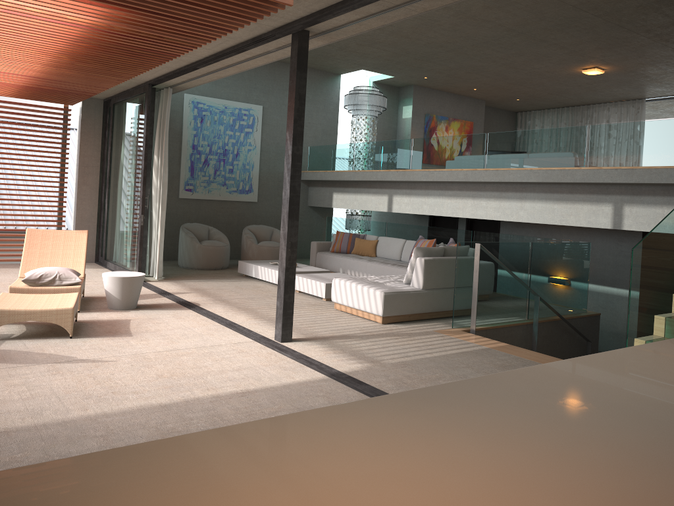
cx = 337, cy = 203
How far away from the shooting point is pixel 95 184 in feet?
34.5

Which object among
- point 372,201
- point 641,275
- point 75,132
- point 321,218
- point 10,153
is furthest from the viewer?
point 75,132

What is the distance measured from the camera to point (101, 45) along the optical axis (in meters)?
5.79

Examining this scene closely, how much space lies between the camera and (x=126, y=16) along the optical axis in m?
4.73

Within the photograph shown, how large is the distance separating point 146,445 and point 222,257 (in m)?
9.55

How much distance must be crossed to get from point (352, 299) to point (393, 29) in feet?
16.6

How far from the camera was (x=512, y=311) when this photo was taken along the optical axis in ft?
23.5

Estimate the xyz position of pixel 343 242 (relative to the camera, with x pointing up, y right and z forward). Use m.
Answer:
(-0.69, 0.13, 10.62)

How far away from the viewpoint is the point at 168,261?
37.0ft

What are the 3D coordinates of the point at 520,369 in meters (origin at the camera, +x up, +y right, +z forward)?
(-0.48, 0.54, 1.70)

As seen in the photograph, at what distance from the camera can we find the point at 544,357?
5479 mm

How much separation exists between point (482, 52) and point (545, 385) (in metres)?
10.2

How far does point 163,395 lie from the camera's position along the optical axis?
3.93 m

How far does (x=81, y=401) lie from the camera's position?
3.74 metres

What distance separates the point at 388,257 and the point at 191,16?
6.30 meters

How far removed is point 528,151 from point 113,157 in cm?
676

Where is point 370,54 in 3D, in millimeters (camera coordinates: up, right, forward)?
(2977, 661, 11574)

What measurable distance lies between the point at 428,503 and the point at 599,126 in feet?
24.7

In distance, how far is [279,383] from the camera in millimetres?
4338

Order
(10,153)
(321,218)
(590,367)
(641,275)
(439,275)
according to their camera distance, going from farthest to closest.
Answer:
1. (321,218)
2. (10,153)
3. (439,275)
4. (641,275)
5. (590,367)

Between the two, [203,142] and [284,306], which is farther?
[203,142]

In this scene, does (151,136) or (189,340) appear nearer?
(189,340)

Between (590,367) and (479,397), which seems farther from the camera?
(590,367)
